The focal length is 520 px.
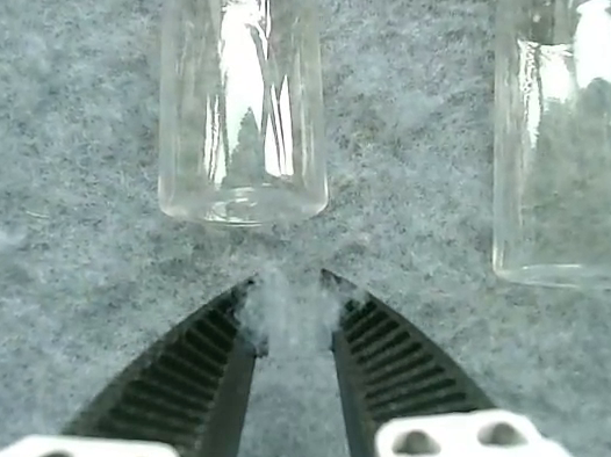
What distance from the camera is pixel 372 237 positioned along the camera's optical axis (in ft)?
0.50

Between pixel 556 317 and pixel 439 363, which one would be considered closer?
pixel 439 363

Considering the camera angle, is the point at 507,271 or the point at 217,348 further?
the point at 507,271

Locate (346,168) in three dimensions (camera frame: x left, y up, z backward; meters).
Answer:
(-0.012, 0.018, -0.156)

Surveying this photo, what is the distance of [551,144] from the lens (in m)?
0.15

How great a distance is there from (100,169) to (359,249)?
78 millimetres

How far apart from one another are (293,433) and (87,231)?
78 mm

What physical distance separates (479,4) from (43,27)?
0.14m

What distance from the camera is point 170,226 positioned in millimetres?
148

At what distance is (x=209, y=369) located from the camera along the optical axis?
0.10 metres

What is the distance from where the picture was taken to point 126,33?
157 mm

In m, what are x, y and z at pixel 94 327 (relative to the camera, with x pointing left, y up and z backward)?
(0.056, -0.027, -0.141)

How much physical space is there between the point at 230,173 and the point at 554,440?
114mm

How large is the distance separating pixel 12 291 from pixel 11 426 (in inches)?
1.35

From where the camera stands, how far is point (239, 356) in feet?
0.36

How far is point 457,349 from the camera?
14.9 cm

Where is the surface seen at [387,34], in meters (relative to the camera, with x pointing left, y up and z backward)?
(-0.026, 0.062, -0.165)

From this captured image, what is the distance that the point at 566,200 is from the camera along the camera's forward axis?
0.16 m

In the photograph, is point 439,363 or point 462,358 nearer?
point 439,363

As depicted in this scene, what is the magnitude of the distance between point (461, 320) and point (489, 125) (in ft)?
0.20

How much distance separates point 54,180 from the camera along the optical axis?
14.7 centimetres
